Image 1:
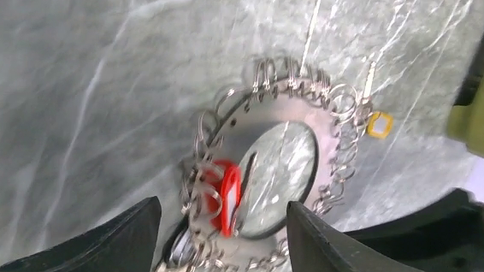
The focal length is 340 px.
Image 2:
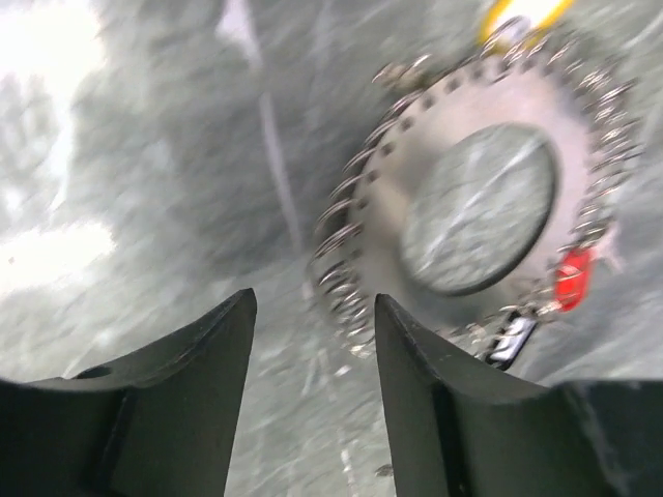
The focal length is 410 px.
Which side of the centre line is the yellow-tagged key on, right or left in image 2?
right
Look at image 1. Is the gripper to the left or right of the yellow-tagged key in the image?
left
